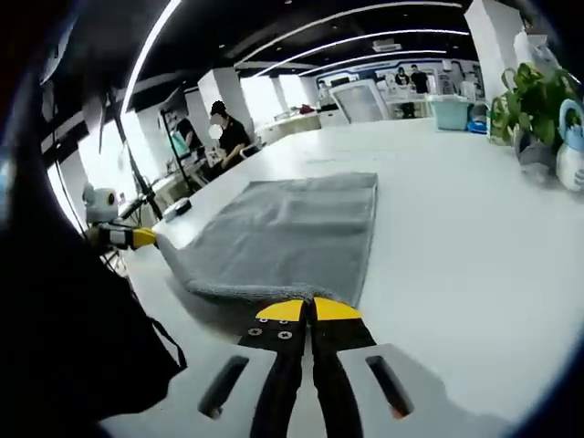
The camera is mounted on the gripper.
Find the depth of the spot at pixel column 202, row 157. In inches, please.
Depth: 82.6 inches.
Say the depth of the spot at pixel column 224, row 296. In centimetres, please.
The spot at pixel column 224, row 296 sits about 17.9 centimetres away.
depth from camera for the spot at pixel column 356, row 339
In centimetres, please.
6.2 centimetres, roughly.
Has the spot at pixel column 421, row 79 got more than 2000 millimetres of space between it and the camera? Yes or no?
Yes.
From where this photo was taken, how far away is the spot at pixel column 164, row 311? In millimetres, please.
Depth: 207 millimetres.
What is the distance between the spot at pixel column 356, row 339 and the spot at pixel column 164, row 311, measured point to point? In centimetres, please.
Best guess: 29.1 centimetres.
